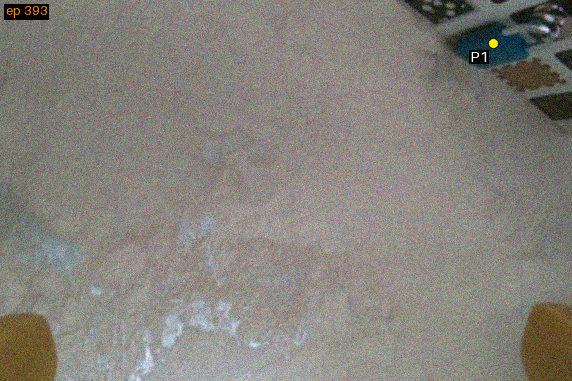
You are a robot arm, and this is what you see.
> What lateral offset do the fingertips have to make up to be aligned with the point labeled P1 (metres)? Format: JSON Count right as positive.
{"right_m": 0.100}
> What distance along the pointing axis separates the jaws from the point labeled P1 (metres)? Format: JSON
{"value_m": 0.157}
